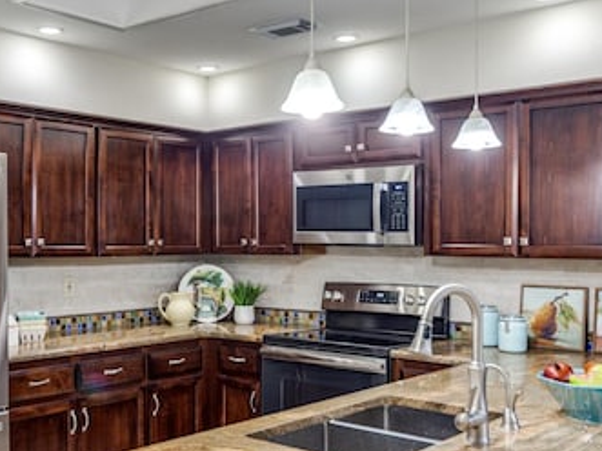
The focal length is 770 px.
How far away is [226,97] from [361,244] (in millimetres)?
1479

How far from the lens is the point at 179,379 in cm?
433

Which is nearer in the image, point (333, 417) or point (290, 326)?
point (333, 417)

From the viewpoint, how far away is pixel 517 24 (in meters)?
3.95

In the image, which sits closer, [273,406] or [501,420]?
[501,420]

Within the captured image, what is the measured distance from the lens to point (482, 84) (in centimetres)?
403

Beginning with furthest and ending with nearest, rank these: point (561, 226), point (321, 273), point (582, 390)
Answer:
point (321, 273), point (561, 226), point (582, 390)

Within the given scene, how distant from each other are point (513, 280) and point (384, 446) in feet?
6.38

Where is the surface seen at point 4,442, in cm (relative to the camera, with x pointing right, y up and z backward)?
(-130, -95, -322)

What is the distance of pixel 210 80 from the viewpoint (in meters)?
5.19

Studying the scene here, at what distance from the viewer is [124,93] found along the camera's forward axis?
180 inches

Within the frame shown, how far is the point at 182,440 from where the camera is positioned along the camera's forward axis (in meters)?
2.14

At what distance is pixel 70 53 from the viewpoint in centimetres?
425

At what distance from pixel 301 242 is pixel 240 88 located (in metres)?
1.15

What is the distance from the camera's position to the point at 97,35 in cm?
404

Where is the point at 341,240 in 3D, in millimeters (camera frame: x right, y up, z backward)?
(221, -89, -4437)

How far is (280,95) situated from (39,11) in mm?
1690

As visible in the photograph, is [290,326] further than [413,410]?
Yes

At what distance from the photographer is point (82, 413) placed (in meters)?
3.77

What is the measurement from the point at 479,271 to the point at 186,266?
202 cm

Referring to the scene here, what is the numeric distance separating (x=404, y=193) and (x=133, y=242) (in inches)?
62.9

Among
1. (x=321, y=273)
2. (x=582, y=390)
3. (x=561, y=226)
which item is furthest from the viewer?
(x=321, y=273)

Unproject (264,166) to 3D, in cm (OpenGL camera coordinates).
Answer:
(-23, 37, -480)
